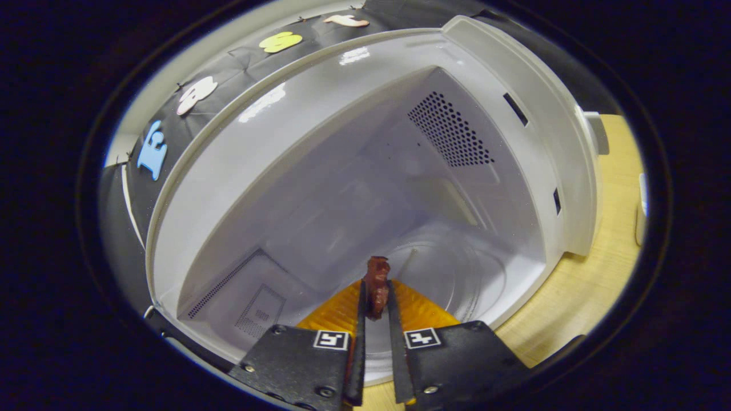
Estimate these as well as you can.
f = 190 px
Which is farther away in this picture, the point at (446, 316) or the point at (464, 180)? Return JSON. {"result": "point at (464, 180)"}
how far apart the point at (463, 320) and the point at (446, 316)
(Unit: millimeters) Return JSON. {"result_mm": 76}
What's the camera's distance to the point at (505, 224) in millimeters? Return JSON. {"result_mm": 125}
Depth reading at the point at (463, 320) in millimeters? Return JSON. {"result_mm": 121}
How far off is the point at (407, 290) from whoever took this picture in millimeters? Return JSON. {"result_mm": 119}
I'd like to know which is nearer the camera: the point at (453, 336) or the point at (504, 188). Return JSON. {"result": "point at (453, 336)"}
